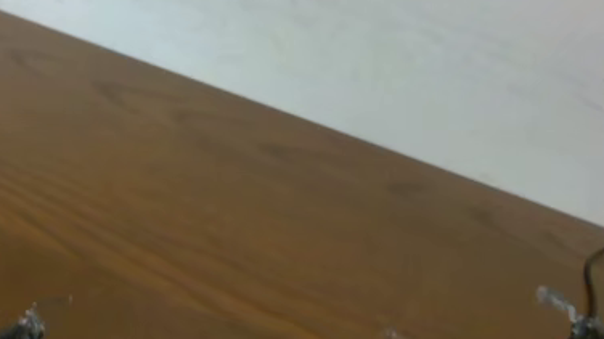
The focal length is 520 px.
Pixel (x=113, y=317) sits 30.6 cm from the camera.
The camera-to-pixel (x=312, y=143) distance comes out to 58.4 cm.
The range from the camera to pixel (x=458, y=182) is 59.9 cm.
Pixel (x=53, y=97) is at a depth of 51.6 cm.
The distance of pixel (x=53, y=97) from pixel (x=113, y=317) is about 29.6 cm.
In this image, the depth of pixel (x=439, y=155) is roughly 61.7 cm.
